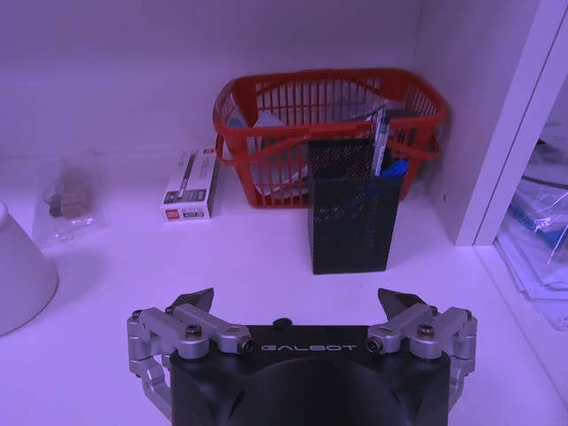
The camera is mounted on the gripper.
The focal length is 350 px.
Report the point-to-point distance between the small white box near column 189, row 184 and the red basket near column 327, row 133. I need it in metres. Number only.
0.200
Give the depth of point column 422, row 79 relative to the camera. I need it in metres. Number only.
0.428
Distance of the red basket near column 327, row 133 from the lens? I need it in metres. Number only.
0.333
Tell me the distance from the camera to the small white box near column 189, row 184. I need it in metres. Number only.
0.445
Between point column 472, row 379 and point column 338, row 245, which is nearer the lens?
point column 472, row 379
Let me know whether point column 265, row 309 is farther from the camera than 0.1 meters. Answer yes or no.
Yes.
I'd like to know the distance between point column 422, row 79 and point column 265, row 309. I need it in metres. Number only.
0.336
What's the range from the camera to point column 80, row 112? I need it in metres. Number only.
0.530
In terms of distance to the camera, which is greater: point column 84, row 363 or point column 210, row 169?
point column 210, row 169
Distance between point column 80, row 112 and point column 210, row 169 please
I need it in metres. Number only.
0.243
